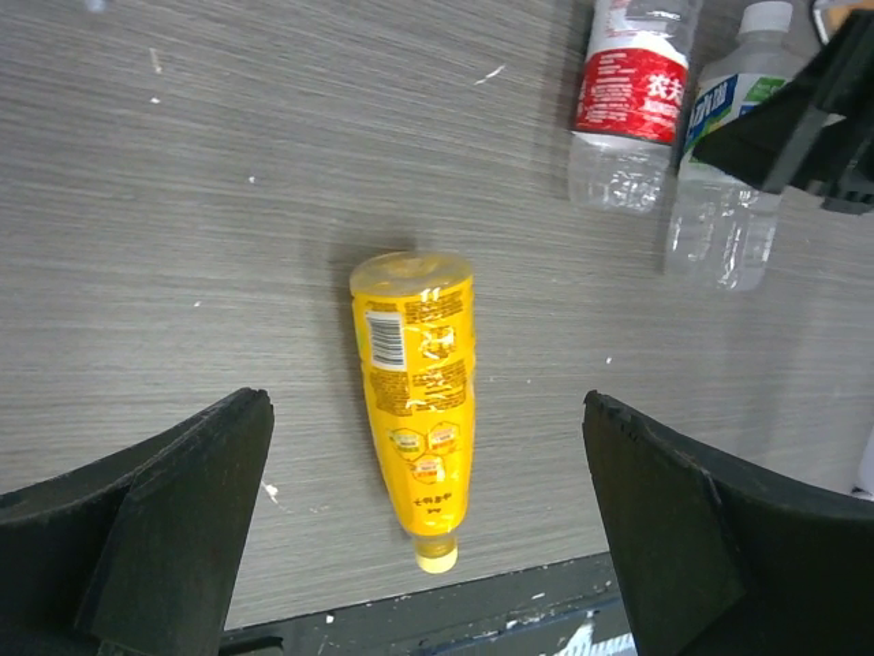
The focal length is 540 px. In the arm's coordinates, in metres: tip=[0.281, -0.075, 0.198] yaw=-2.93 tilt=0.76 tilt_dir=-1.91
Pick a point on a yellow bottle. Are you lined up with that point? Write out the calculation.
Yellow bottle: pixel (411, 297)
Going straight down, the gripper lands at: (285, 291)
Offset right in the picture ≈ 0.050 m
Offset up in the picture ≈ 0.004 m
Picture right, in the arm's axes = (cos(yaw), sin(yaw)) = (cos(-2.93), sin(-2.93)) = (-0.978, -0.210)
Picture up, in the arm's axes = (-sin(yaw), cos(yaw)) = (0.210, -0.978)
Move = offset right * picture right + offset up * picture up = 0.050 * (-0.978, -0.210) + 0.004 * (0.210, -0.978) = (-0.048, -0.014) m
Target = tip + move = (0.281, -0.075) + (-0.048, -0.014) = (0.233, -0.089) m
Distance to move = sqrt((-0.048)^2 + (-0.014)^2) = 0.050 m
Lined up (within 0.02 m)? 0.050 >= 0.02, so no
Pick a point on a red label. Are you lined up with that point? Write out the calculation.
Red label: pixel (632, 85)
Going straight down, the gripper lands at: (285, 291)
Offset right in the picture ≈ 0.196 m
Offset up in the picture ≈ 0.117 m
Picture right, in the arm's axes = (cos(yaw), sin(yaw)) = (cos(-2.93), sin(-2.93)) = (-0.978, -0.210)
Picture up, in the arm's axes = (-sin(yaw), cos(yaw)) = (0.210, -0.978)
Move = offset right * picture right + offset up * picture up = 0.196 * (-0.978, -0.210) + 0.117 * (0.210, -0.978) = (-0.167, -0.156) m
Target = tip + move = (0.281, -0.075) + (-0.167, -0.156) = (0.114, -0.231) m
Distance to move = sqrt((-0.167)^2 + (-0.156)^2) = 0.229 m
Lined up (within 0.02 m)? 0.229 >= 0.02, so no
